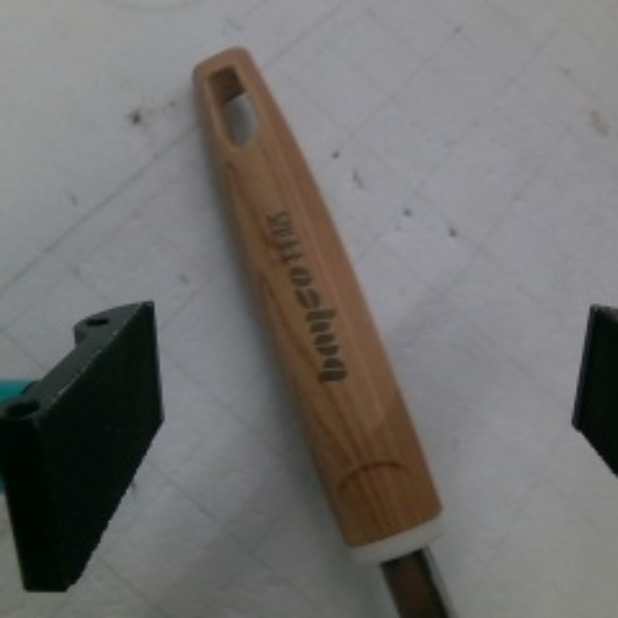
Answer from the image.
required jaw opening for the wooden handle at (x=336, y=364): 2.1 cm
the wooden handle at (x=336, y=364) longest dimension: 11.8 cm
